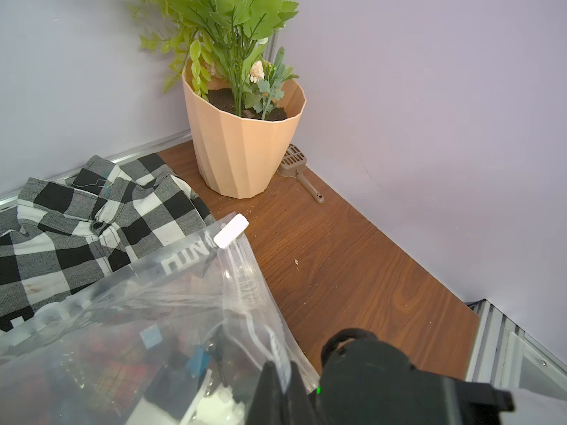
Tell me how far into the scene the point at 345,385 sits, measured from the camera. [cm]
11.8 centimeters
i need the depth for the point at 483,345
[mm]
447 millimeters
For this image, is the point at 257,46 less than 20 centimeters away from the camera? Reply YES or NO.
NO
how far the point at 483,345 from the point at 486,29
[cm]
48.9 centimeters
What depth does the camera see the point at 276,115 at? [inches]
17.0 inches
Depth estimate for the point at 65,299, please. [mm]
275 millimeters
